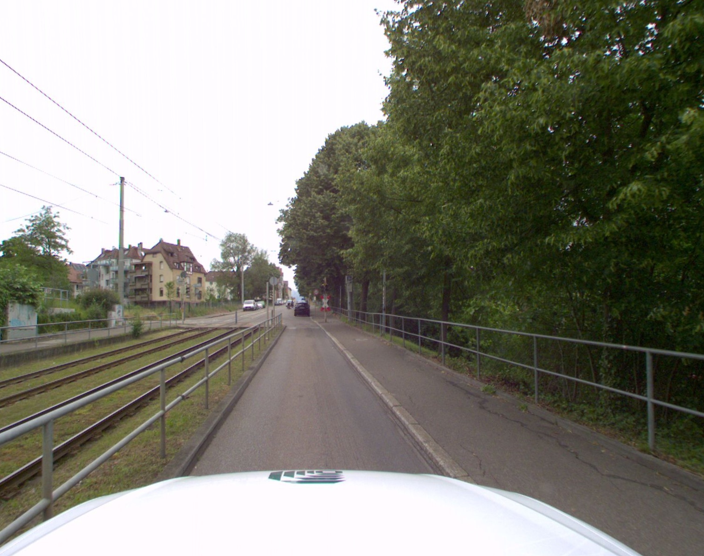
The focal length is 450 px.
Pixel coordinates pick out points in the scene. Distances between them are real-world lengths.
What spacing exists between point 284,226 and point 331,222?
22.6 m

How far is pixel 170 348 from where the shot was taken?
19611mm

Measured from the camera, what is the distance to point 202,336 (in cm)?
2594

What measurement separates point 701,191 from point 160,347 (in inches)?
780

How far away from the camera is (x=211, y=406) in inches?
244

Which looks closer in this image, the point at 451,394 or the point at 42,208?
the point at 451,394

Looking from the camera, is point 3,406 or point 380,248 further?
point 380,248

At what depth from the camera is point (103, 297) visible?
87.8 feet

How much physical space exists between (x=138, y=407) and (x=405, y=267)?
25.5ft

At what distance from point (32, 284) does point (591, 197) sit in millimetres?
22633

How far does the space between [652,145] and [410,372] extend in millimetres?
6517

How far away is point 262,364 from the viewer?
1144cm

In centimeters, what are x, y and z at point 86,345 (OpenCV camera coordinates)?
(-1165, 290, 1840)

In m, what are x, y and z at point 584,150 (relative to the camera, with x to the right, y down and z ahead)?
(2.02, -1.10, 4.35)

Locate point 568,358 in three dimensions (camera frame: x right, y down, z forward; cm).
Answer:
(398, 151, 900)

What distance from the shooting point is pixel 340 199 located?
47.4 feet

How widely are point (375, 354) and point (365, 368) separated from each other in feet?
8.68

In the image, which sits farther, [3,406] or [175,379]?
[175,379]

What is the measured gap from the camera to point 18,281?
18090mm

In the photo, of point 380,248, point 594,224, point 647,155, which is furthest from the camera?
point 380,248

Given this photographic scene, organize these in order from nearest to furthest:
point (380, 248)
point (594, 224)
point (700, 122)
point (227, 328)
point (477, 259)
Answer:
point (700, 122) → point (594, 224) → point (477, 259) → point (380, 248) → point (227, 328)

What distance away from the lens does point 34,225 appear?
62.8 m

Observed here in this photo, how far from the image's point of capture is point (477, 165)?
5.40m
